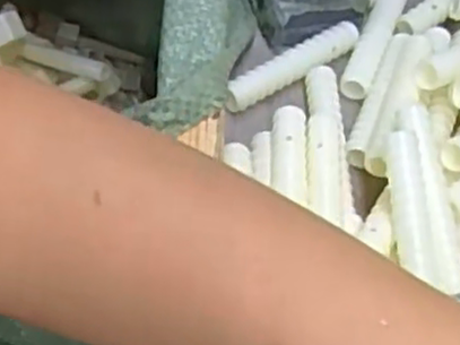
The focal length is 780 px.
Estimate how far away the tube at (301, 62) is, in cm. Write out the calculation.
Edge pixels: (226, 102), (358, 30)
Real span ≈ 7.2 cm
Apparent span = √((358 − 226)² + (102 − 30)²) = 150 px
Distance = focal length × real span ÷ apparent span = 780 × 7.2 ÷ 150 = 37.4 cm
